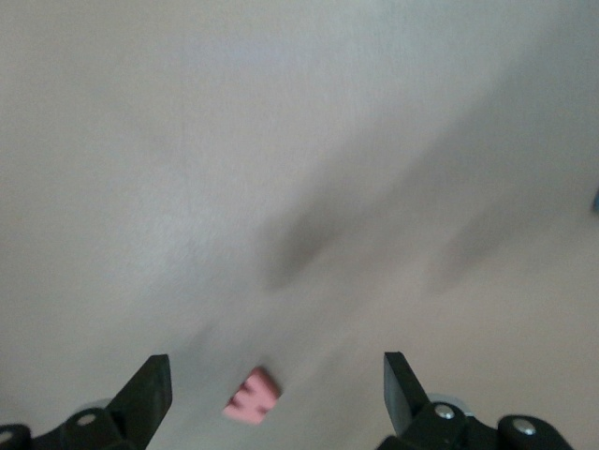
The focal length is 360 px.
If you measured straight from the spot at pixel (555, 356) to the small red letter located at (251, 395) with a ruler, what would you get in centimetres?
=> around 18.2 centimeters
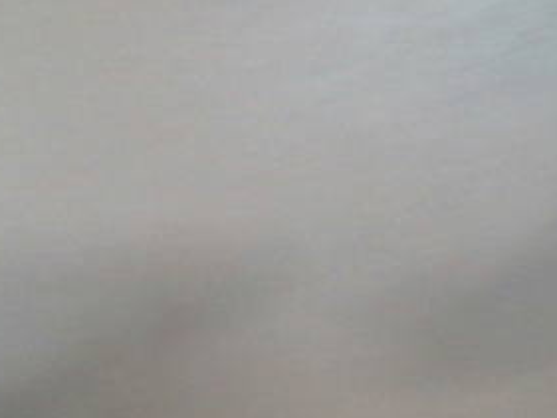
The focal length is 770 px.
If you measured straight from the spot at pixel (320, 315) to the spot at pixel (508, 203) with a ruler, what would you get in centimetres?
=> around 7.8 centimeters
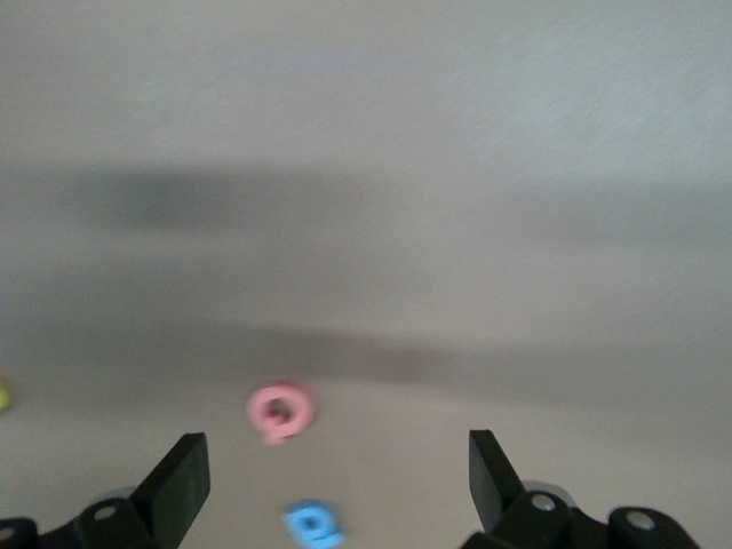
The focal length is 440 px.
If you measured straight from the small blue letter located at (311, 523) to the red letter located at (281, 412) with a ruler, what would you get in centimetres?
=> around 7.9 centimeters
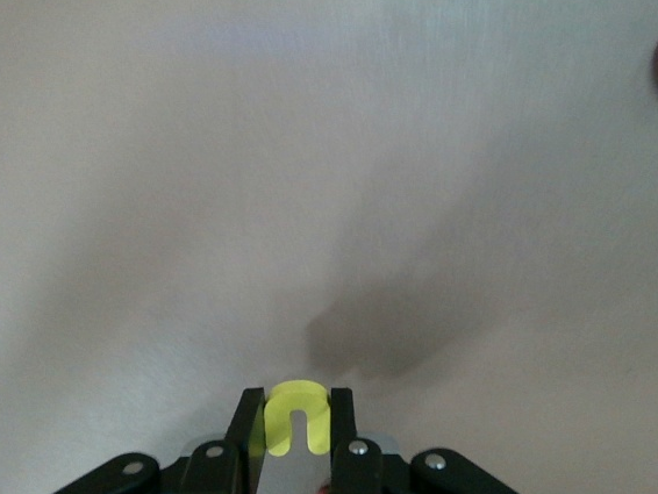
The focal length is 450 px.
If you measured straight from the yellow lowercase letter located at (298, 395) to the spot at pixel (319, 83) with a ruler, what would you get in centimetres?
=> around 10.8 centimeters
